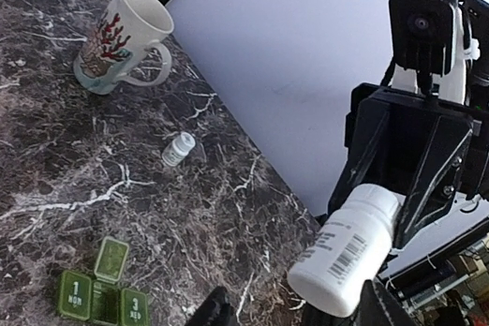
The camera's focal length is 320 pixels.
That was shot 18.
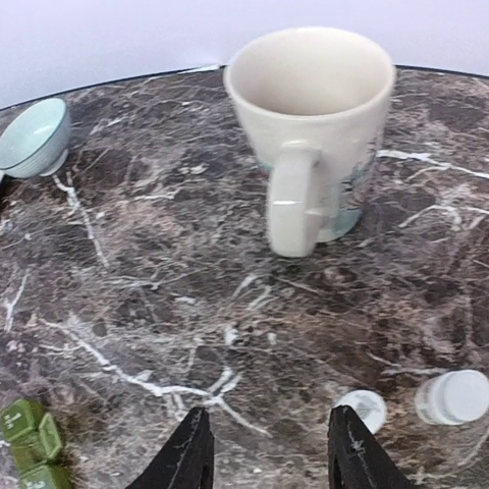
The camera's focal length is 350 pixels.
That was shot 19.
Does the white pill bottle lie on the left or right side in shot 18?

Right.

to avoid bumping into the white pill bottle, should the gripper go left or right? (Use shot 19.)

Left.

